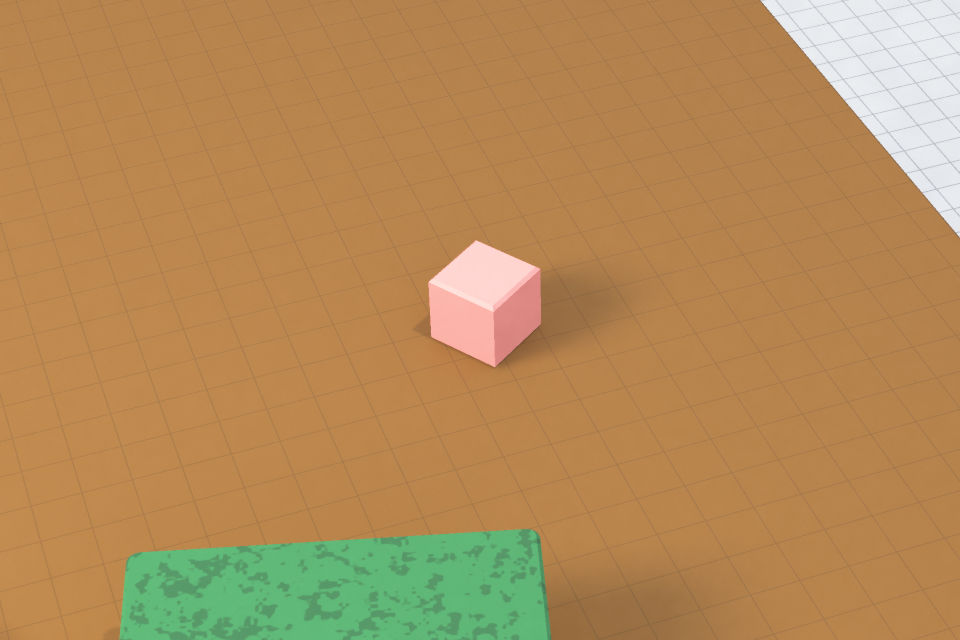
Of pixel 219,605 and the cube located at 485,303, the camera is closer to pixel 219,605.
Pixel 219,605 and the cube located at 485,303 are 14 centimetres apart.
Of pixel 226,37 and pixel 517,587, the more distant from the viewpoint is pixel 226,37.
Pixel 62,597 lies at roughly 59 centimetres from the camera.
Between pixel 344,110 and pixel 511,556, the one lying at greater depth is pixel 344,110.
